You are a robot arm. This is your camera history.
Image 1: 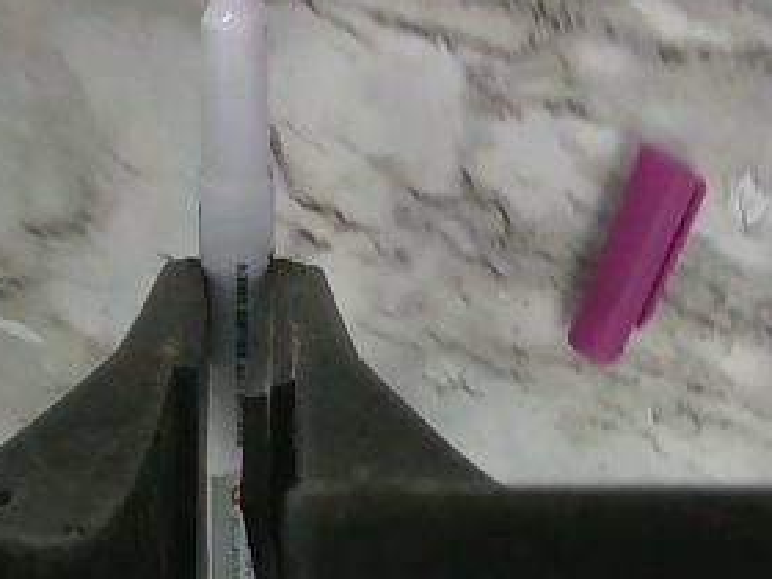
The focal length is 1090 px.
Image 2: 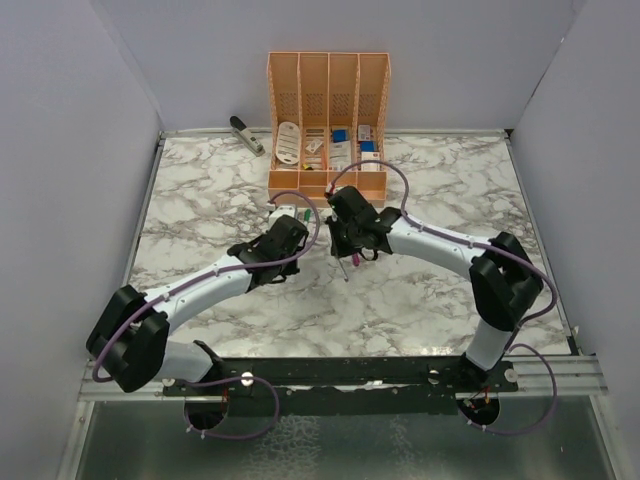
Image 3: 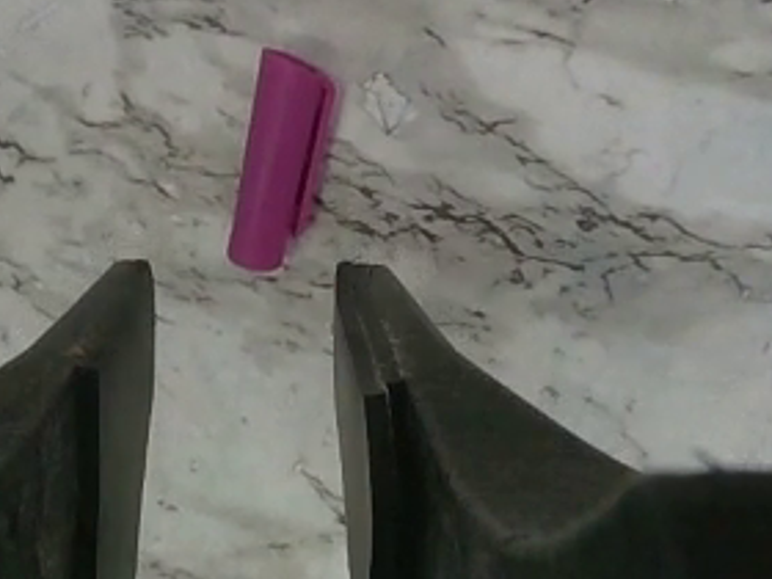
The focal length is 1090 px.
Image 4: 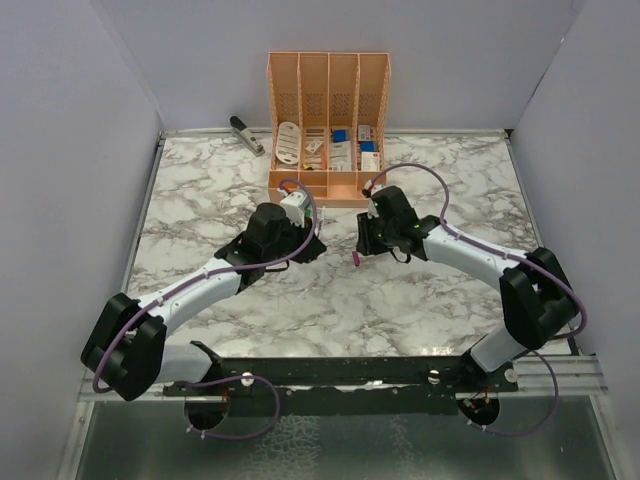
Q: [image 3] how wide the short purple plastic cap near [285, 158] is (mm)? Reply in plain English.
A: About 16 mm, judging by the image.
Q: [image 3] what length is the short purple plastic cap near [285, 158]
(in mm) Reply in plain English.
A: Somewhere around 41 mm.
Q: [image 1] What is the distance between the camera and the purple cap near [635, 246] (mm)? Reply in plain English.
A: Depth: 197 mm.
